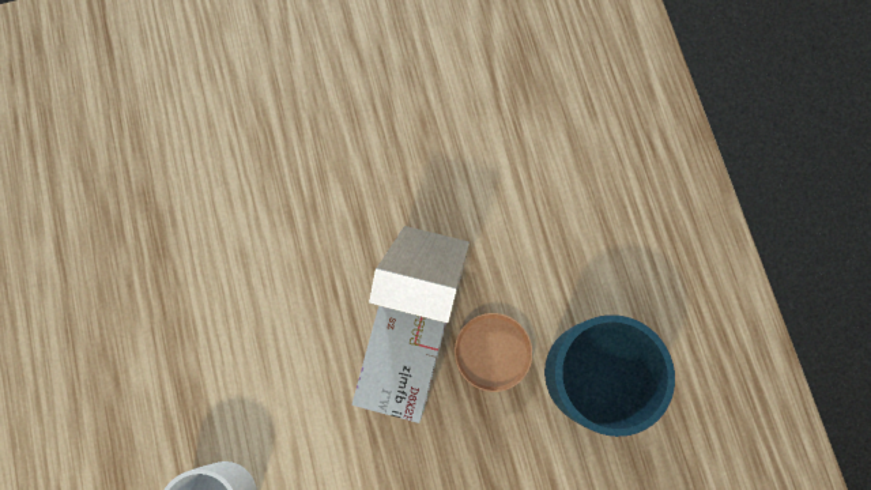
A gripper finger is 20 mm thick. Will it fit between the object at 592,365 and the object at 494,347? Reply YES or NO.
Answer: NO
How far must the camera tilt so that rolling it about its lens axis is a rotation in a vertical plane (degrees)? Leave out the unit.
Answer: 79
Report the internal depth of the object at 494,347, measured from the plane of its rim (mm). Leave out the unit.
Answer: 7
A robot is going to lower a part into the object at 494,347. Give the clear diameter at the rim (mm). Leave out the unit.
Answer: 55
